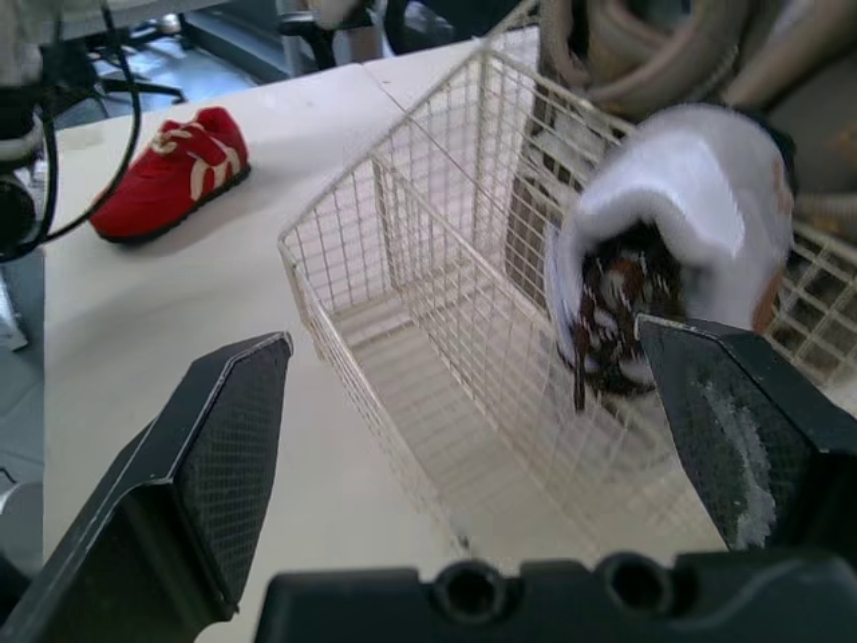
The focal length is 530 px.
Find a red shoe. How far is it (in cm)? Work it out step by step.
Position in the image: (194, 160)
Edges: (147, 150), (190, 213)
Apparent span = √((190 - 147)² + (213 - 150)²) = 76 px
Actual span ≈ 7.2 cm
Distance = focal length · actual span / apparent span = 530 · 7.2 / 76 = 50.2 cm
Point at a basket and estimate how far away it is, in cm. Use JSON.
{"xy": [433, 328], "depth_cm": 39.7}
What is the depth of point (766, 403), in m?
0.066
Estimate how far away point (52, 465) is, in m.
0.326
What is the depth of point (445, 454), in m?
0.330
